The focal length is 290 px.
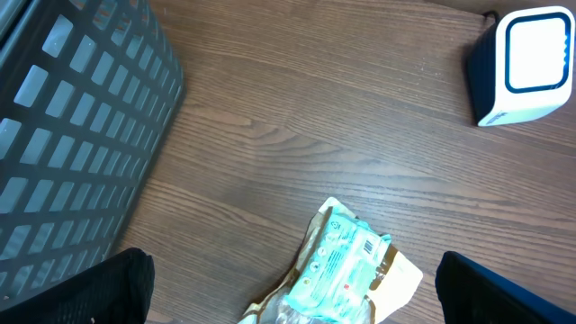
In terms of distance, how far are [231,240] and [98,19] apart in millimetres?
285

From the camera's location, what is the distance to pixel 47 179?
22.0 centimetres

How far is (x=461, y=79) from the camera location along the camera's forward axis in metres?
0.415

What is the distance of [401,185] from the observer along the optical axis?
0.396 metres

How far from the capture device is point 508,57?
0.340 m

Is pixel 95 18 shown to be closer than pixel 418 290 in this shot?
Yes

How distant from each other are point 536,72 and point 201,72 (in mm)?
434

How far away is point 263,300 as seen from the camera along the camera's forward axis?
380 mm

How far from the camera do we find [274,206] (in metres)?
0.399

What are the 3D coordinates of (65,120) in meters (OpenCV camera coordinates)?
(-0.167, -0.032, 0.215)

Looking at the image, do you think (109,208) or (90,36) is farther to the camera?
(109,208)

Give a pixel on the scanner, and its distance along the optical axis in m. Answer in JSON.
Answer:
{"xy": [521, 62], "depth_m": 0.340}

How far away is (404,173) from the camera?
398mm

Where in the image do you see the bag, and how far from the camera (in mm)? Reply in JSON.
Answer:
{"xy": [346, 269], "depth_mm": 337}

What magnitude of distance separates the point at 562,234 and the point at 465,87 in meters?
0.229

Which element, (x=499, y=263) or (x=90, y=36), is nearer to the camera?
(x=90, y=36)

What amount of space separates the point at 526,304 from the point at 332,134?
14.05 inches

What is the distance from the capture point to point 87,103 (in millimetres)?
231

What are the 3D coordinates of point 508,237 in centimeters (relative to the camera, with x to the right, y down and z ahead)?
(28.8, 9.7, 37.9)
